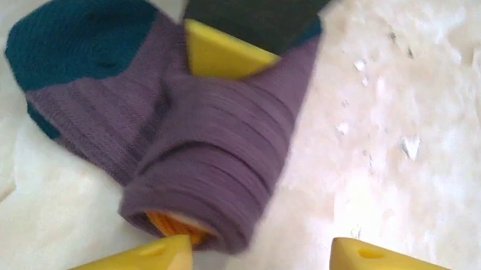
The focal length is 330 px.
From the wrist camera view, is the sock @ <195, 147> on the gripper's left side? yes
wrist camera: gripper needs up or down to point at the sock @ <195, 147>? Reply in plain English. That's a move up.
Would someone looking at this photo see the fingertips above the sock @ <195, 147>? No.
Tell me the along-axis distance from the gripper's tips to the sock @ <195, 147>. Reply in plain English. That'd be 2.3 centimeters.
